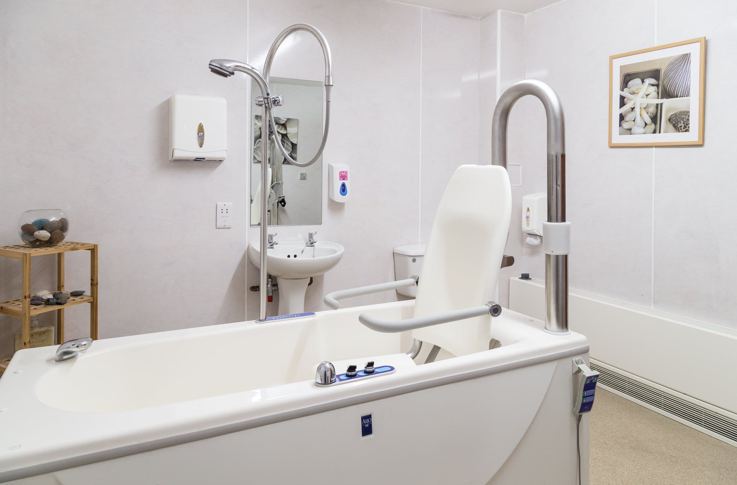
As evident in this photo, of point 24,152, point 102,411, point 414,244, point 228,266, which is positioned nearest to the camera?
point 102,411

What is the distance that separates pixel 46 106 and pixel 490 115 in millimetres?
2805

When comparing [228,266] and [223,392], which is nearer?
[223,392]

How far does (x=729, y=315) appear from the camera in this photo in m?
2.46

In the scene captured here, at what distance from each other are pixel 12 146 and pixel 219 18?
128 cm

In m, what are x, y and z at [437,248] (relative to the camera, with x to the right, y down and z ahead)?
(0.28, 0.02, 1.94)

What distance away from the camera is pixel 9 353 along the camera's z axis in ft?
7.89

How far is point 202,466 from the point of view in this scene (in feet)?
3.59

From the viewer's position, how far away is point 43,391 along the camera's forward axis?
127cm

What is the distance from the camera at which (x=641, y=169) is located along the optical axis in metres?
2.84

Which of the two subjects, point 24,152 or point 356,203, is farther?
point 356,203

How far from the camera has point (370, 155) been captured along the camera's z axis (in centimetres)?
329

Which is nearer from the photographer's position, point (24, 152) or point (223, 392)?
point (223, 392)

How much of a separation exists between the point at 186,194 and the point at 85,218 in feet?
1.71

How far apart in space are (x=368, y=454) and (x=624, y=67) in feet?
9.13

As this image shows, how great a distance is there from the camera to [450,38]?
355 cm

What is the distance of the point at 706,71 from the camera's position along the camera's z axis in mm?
2498

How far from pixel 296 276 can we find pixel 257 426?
1.54 meters

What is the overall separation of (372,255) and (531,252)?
1.28m

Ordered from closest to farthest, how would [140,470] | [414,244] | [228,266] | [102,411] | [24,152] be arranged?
1. [140,470]
2. [102,411]
3. [24,152]
4. [228,266]
5. [414,244]

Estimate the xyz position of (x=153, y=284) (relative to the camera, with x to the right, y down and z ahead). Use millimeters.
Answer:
(-1217, 237, 2699)

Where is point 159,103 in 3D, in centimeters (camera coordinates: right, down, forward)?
(-115, -77, 264)

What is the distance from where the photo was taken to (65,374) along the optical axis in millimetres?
1390
